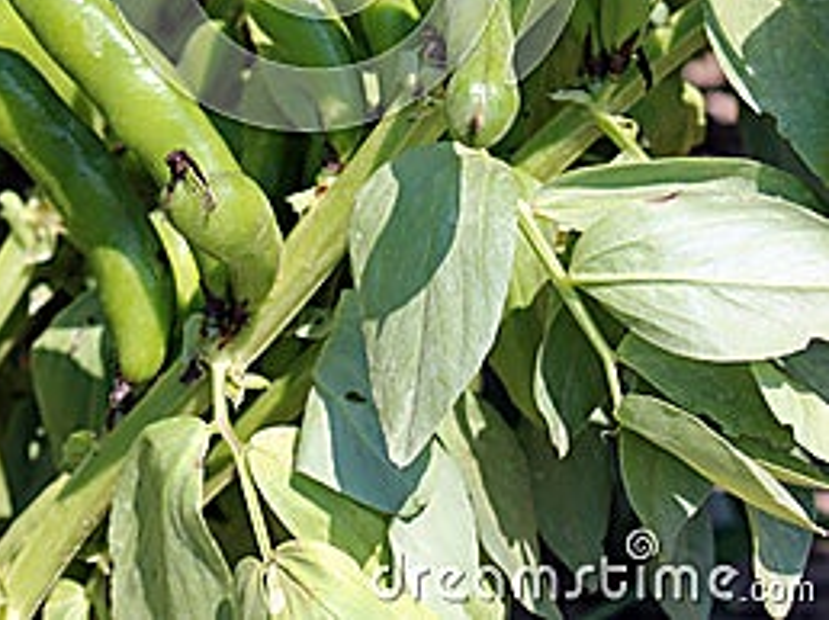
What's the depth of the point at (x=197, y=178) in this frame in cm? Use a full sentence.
Looking through the camera, the point at (x=197, y=178) is about 71.0 cm away.
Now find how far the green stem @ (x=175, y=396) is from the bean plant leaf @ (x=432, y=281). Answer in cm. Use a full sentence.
Going straight from the bean plant leaf @ (x=432, y=281) to the green stem @ (x=175, y=396) covers 9.4 cm.
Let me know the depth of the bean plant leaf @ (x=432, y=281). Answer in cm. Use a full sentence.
In camera coordinates, the bean plant leaf @ (x=432, y=281) has a depth of 68.3 cm.
